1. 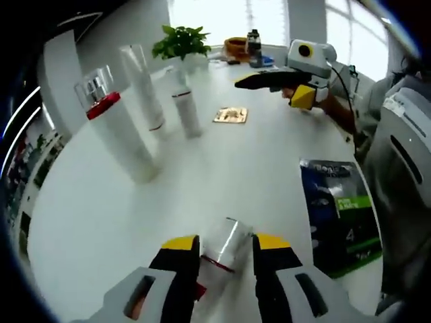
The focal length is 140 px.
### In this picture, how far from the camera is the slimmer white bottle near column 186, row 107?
19.8 cm

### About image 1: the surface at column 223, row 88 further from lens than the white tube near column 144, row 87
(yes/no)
yes

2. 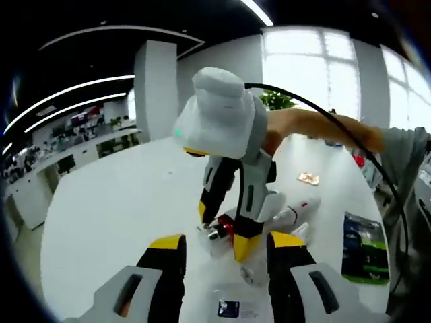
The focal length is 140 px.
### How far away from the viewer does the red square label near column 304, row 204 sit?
21.8 cm

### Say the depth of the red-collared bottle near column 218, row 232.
17.6 cm

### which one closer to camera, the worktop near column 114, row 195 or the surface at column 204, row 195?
the surface at column 204, row 195

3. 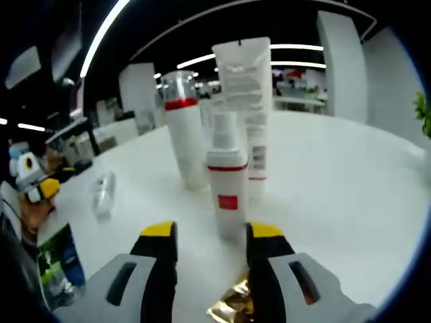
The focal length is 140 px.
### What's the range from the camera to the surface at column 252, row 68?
11.0 cm

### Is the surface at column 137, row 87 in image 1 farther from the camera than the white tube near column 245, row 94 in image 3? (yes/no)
yes

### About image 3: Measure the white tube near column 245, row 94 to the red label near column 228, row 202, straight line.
9.9 cm

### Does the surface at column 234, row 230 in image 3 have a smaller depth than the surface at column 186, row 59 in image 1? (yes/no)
yes

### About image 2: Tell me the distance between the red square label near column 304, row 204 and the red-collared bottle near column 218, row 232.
15.7 cm

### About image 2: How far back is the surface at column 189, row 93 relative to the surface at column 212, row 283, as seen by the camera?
309.6 cm

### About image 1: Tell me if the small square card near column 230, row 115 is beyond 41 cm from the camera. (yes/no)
no

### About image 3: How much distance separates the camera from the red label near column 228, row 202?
10.6 cm

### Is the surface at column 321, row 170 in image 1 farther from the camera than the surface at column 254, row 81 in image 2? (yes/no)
no

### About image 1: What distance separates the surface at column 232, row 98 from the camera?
34.3 cm

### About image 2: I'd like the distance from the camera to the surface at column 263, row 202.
12.9 cm

